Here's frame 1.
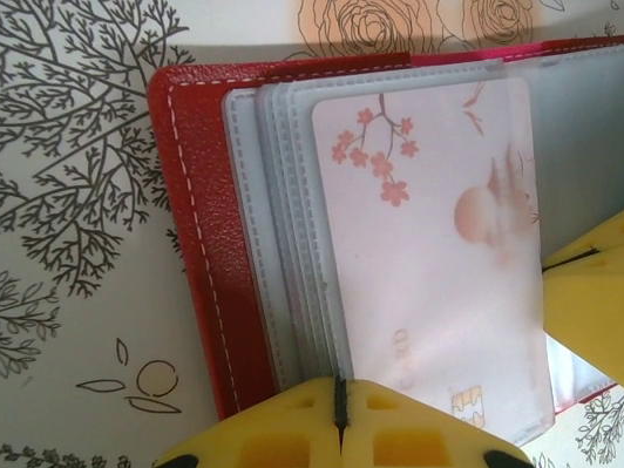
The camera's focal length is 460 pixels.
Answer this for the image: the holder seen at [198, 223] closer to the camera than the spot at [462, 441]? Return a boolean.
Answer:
False
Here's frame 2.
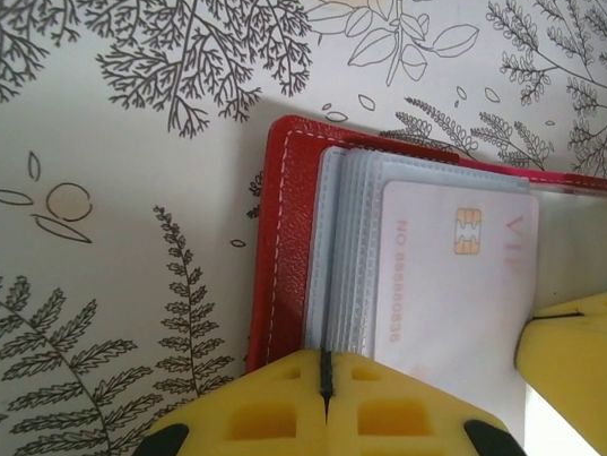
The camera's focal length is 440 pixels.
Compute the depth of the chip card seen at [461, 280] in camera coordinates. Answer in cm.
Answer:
11 centimeters
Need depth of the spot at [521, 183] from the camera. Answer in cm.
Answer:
12 centimeters
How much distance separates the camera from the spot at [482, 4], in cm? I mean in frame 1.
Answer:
12 centimeters
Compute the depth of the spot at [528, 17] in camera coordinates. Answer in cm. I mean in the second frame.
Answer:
14 centimeters
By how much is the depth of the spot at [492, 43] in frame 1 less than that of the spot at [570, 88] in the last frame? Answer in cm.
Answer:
3 centimeters
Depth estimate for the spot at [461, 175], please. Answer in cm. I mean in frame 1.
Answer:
10 centimeters
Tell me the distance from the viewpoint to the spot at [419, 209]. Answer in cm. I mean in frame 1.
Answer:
9 centimeters
